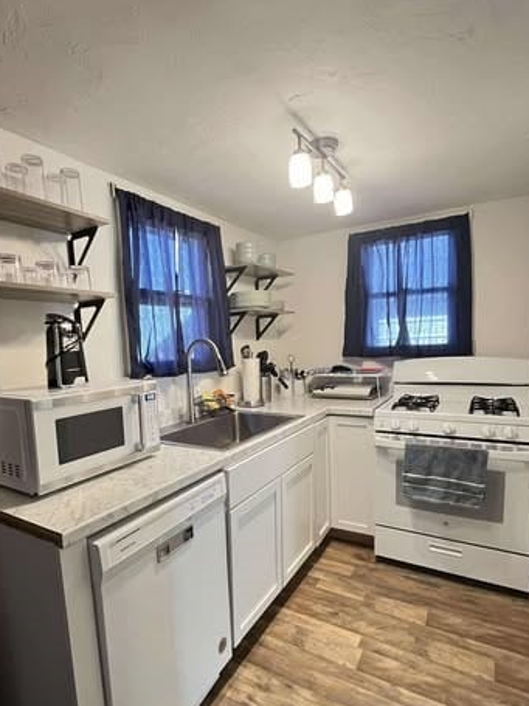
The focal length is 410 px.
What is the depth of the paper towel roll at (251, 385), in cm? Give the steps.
Opposite edges: (249, 358), (251, 407)
Physical size ≈ 33.4 cm
Apparent size = √((251 − 249)² + (407 − 358)²) = 49 px
Depth = focal length × physical size ÷ apparent size = 410 × 33.4 ÷ 49 = 279.5 cm
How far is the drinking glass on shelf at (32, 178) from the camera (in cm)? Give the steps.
Opposite edges: (30, 153), (38, 197)
Physical size ≈ 17.8 cm
Apparent size = √((38 − 30)² + (197 − 153)²) = 45 px
Depth = focal length × physical size ÷ apparent size = 410 × 17.8 ÷ 45 = 162.2 cm
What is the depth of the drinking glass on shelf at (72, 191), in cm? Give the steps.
Opposite edges: (70, 167), (75, 209)
Physical size ≈ 18.3 cm
Apparent size = √((75 − 70)² + (209 − 167)²) = 42 px
Depth = focal length × physical size ÷ apparent size = 410 × 18.3 ÷ 42 = 178.6 cm
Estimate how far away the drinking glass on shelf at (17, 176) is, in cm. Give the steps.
Opposite edges: (17, 162), (17, 190)
Physical size ≈ 10.6 cm
Apparent size = 190 − 162 = 28 px
Depth = focal length × physical size ÷ apparent size = 410 × 10.6 ÷ 28 = 155.2 cm
